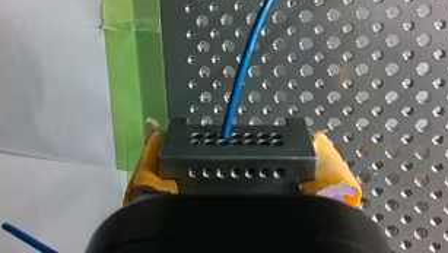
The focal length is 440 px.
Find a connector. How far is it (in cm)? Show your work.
Position in the image: (237, 155)
Edges: (159, 155), (314, 157)
Span in pixels = sqrt((314 - 159)^2 + (157 - 155)^2) = 155 px
True span: about 4.3 cm
Distance from the camera = focal length * true span / span in pixels = 440 * 4.3 / 155 = 12.2 cm
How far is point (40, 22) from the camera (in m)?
0.382
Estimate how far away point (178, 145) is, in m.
0.127
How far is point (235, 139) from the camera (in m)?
0.129
